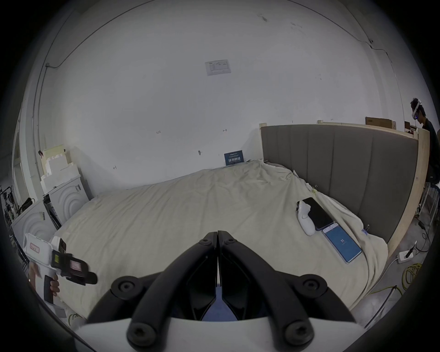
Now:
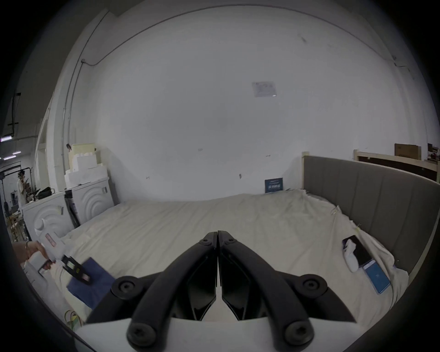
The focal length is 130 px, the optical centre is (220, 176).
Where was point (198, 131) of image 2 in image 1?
[155, 115]
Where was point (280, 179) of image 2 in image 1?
[240, 152]
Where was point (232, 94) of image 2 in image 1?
[186, 75]
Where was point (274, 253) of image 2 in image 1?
[221, 217]
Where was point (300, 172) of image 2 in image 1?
[260, 144]
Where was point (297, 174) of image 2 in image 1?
[256, 145]
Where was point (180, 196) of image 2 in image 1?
[146, 181]
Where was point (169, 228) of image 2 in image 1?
[133, 208]
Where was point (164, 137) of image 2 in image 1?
[125, 125]
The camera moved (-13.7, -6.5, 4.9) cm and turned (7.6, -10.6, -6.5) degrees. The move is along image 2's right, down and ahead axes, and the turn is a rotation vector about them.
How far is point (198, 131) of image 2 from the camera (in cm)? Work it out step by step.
In image 1: (155, 115)
Lens distortion: too large to triangulate
Depth ~ 113.8 cm
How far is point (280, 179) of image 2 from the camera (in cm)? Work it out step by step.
In image 1: (240, 152)
Lens distortion: too large to triangulate
Depth ~ 112.8 cm
